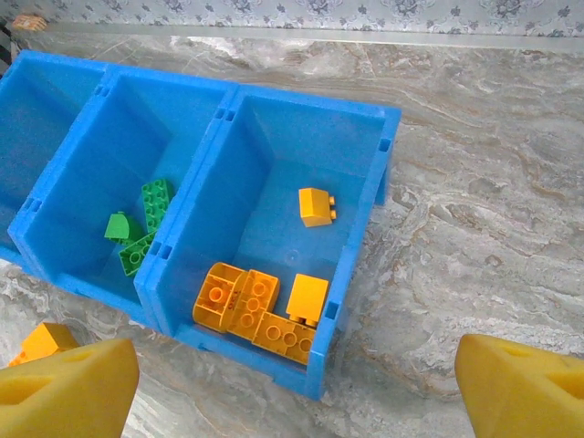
Moving a pointer leftward across the image, is the green plastic brick at (157, 193) reached after the lego at (317, 213)?
Answer: yes
In the camera image, which way does the gripper travel when it goes straight from the lego at (317, 213) over to the green plastic brick at (157, 193): right or left?
Answer: left
